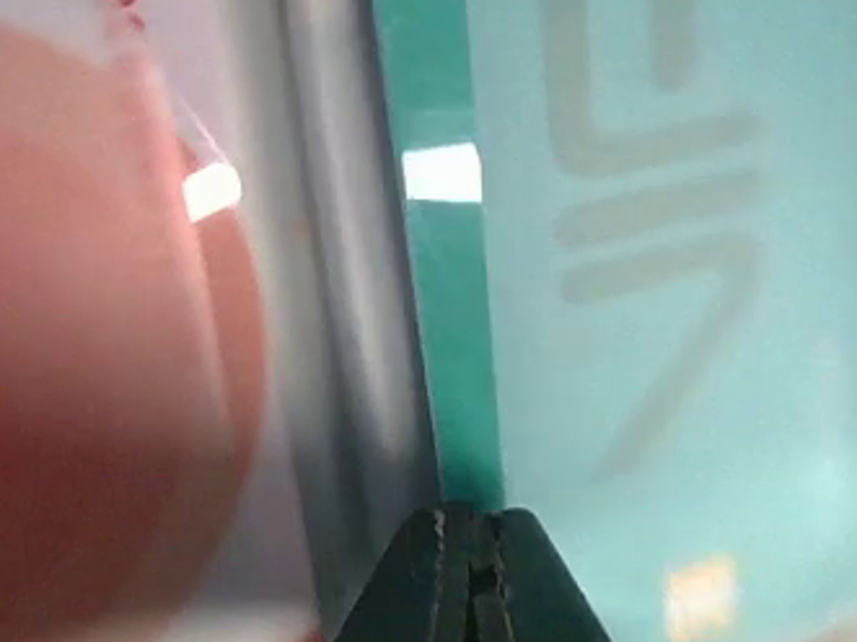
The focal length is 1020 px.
**Question:** Is the teal credit card at (677,84) on the left or right of the gripper as seen in the photo?
**Answer:** To bring the tool in line with the teal credit card at (677,84), nudge it right.

**Question:** how far ahead along the gripper direction is the teal credit card at (677,84)
Measure in centimeters.
**Answer:** Along where the gripper points, the separation between its tips and the teal credit card at (677,84) is 1.3cm.

**Question:** In the wrist cam, what up/down offset separates the end effector's pointing axis from the teal credit card at (677,84) in centimeters?
**Answer:** Seen from the wrist camera, the teal credit card at (677,84) sits off the gripper axis vertically, at 4.4cm up.

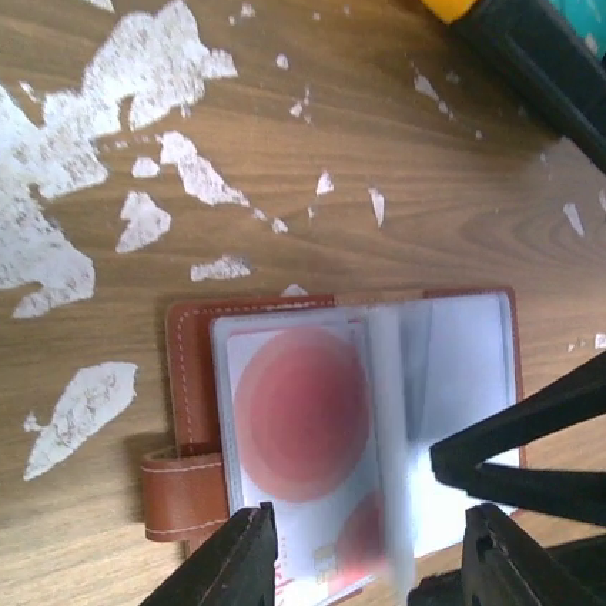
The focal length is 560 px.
**Question:** Is the teal credit card at (589,13) on the left or right of the gripper as seen in the photo?
**Answer:** To bring the tool in line with the teal credit card at (589,13), nudge it right.

**Question:** how far ahead along the gripper direction is the teal credit card at (589,13)
Measure in centimeters.
**Answer:** Along where the gripper points, the separation between its tips and the teal credit card at (589,13) is 24.2cm.

**Question:** In the wrist cam, what up/down offset separates the end effector's pointing axis from the teal credit card at (589,13) in centimeters?
**Answer:** Seen from the wrist camera, the teal credit card at (589,13) sits off the gripper axis vertically, at 10.0cm up.

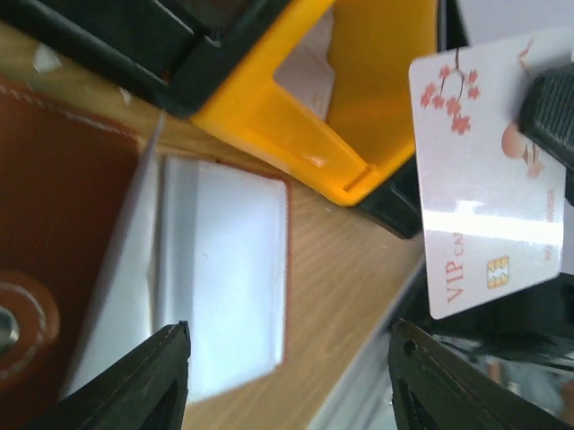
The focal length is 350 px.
**Question:** Is the white credit card at (493,188) on the left or right of the gripper as seen in the photo?
**Answer:** To bring the tool in line with the white credit card at (493,188), nudge it right.

**Question:** how far ahead along the gripper direction is the white credit card at (493,188)
Measure in centimeters.
**Answer:** Along where the gripper points, the separation between its tips and the white credit card at (493,188) is 3.3cm.

**Question:** In the wrist cam, what up/down offset separates the end effector's pointing axis from the white credit card at (493,188) in centimeters?
**Answer:** Seen from the wrist camera, the white credit card at (493,188) sits off the gripper axis vertically, at 3.3cm up.

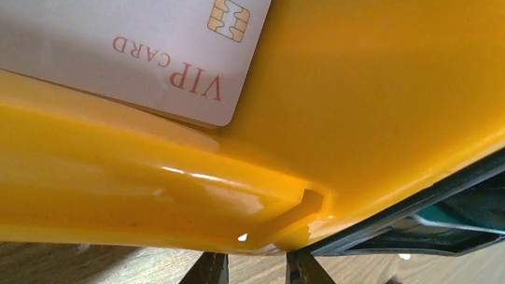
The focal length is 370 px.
**Question:** Is the card at (133,7) on the left or right of the gripper as seen in the photo?
**Answer:** To bring the tool in line with the card at (133,7), nudge it left.

**Question:** how far ahead along the gripper direction is the card at (133,7)
Measure in centimeters.
**Answer:** Along where the gripper points, the separation between its tips and the card at (133,7) is 1.1cm.

**Question:** In the wrist cam, what up/down offset separates the end effector's pointing axis from the card at (133,7) in centimeters?
**Answer:** Seen from the wrist camera, the card at (133,7) sits off the gripper axis vertically, at 6.4cm up.

